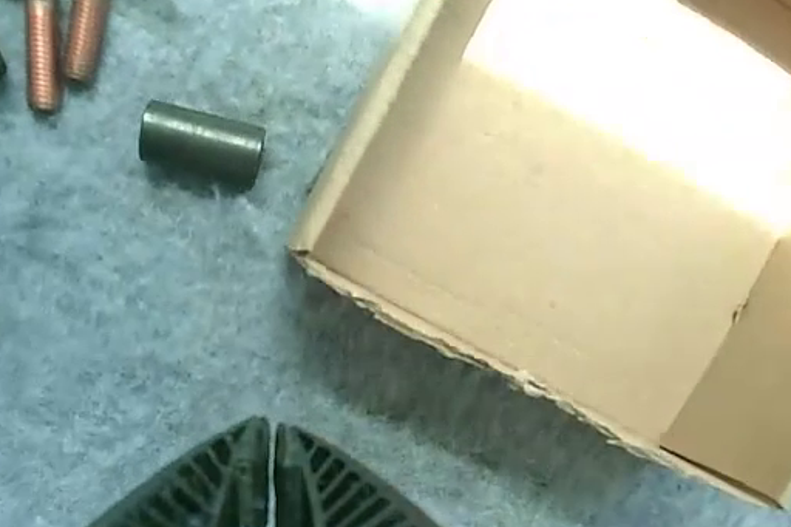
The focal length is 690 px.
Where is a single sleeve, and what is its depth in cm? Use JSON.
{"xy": [203, 146], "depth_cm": 19.7}
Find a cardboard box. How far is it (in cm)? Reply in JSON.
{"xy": [549, 248], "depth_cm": 22.4}
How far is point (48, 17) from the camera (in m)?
0.194
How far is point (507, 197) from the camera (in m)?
0.221
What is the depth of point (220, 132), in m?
0.198
